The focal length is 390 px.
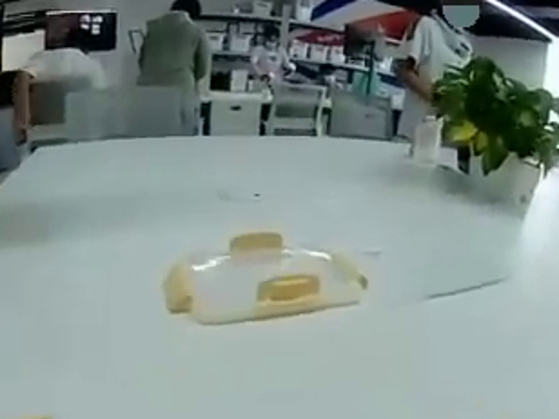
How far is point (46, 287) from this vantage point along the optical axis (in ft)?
1.123

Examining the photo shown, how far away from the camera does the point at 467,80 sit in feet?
2.550

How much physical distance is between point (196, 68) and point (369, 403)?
2649mm

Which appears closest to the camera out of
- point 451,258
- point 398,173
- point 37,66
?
point 451,258

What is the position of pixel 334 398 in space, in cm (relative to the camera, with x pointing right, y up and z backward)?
(4.0, -13.4, -24.9)

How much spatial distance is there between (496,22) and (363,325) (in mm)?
7420

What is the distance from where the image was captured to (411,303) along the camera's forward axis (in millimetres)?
375

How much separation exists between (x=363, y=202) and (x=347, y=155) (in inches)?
16.92

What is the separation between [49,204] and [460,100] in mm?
856

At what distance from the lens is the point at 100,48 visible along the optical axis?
2.907 m

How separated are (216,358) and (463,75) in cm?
84.7

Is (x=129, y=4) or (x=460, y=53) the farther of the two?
(x=129, y=4)

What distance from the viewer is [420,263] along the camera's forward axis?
1.527 ft

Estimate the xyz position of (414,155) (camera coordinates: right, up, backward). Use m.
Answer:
(0.417, 0.175, -1.135)

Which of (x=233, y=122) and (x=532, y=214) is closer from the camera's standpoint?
(x=532, y=214)

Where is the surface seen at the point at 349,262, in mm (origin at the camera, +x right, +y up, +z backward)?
(84, -63, -455)

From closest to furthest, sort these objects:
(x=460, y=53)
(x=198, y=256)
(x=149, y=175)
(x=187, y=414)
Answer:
(x=187, y=414) → (x=198, y=256) → (x=149, y=175) → (x=460, y=53)

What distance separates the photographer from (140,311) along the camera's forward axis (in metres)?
0.327

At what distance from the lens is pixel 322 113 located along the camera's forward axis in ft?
10.631

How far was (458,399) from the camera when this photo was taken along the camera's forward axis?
0.247 m

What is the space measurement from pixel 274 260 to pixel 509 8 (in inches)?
258.34

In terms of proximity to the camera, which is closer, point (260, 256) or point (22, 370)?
point (22, 370)

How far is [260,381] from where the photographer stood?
0.260 meters
